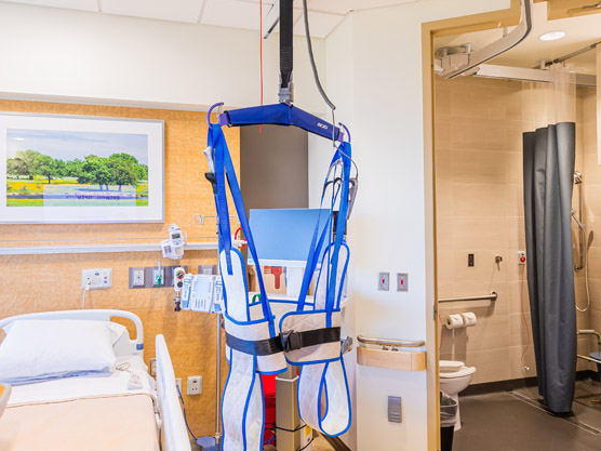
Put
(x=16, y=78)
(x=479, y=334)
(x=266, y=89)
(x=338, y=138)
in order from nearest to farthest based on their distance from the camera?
(x=338, y=138) → (x=16, y=78) → (x=266, y=89) → (x=479, y=334)

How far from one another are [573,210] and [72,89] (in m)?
3.52

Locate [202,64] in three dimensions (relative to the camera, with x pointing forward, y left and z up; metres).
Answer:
(2.89, 0.60, 0.99)

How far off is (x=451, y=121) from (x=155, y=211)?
2393mm

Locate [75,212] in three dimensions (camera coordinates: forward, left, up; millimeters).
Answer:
(2724, 1305, 77)

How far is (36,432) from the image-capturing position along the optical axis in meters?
1.66

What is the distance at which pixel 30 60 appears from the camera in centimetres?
255

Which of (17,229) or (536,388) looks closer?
(17,229)

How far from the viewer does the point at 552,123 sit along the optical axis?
343cm

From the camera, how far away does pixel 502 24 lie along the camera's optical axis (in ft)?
8.26

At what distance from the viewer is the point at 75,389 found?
2120 millimetres

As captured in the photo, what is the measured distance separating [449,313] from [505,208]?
987 mm

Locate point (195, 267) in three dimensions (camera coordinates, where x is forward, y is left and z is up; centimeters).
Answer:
(298, 66, -26)

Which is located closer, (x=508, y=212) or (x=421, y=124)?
(x=421, y=124)

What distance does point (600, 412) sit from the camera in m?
3.53

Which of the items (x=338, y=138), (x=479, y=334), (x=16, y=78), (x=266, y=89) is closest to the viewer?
(x=338, y=138)

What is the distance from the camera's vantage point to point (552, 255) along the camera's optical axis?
11.2 ft

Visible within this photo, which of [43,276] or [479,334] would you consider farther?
[479,334]

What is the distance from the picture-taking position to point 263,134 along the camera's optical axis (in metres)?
3.22

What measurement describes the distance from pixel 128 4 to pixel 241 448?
230 cm

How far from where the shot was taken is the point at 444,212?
3.78 m

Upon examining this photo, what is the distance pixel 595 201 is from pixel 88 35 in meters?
3.63

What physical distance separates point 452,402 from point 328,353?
150 cm
